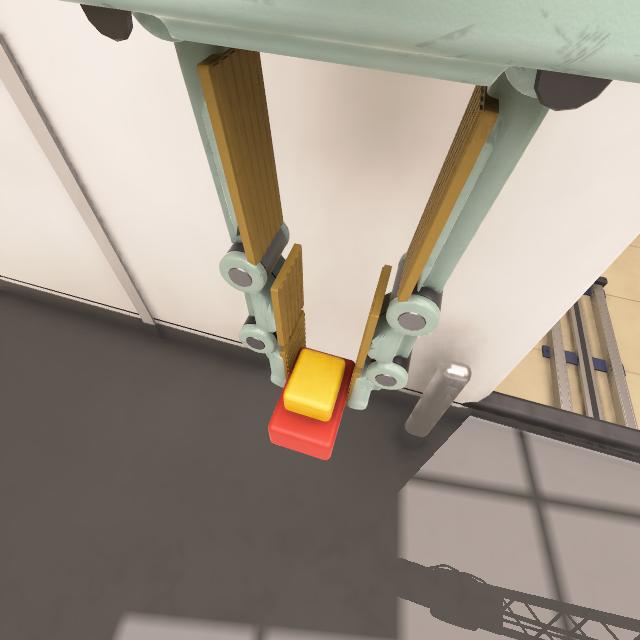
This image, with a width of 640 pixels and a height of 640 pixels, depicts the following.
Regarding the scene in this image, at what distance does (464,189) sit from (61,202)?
0.44 meters

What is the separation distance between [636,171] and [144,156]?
1.162 ft

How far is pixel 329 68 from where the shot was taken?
217 millimetres

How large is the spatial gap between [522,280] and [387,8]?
285 millimetres

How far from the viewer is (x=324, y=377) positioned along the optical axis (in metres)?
0.19

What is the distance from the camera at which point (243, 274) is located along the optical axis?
151 millimetres

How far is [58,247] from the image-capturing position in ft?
1.50

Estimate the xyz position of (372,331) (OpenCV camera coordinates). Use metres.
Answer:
(0.023, 0.005, 0.157)

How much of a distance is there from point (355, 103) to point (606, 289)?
6.922 ft

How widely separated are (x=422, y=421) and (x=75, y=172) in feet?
1.46

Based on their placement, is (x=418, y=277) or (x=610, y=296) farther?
(x=610, y=296)

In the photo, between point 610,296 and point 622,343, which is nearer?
point 622,343

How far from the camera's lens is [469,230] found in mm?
115

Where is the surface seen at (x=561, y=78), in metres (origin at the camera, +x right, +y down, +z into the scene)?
(0.039, -0.039, 0.059)

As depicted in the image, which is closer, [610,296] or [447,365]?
[447,365]

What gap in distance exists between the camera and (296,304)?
0.19m

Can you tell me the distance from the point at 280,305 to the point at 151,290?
371 mm

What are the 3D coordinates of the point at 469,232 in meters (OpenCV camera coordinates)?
(0.048, -0.028, 0.116)

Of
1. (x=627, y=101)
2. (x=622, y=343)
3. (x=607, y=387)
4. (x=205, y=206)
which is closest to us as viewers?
(x=627, y=101)

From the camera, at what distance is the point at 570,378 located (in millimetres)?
1481

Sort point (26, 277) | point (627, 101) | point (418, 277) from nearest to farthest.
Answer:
point (418, 277), point (627, 101), point (26, 277)

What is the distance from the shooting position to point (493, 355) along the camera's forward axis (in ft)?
1.23

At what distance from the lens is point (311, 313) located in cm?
41.0
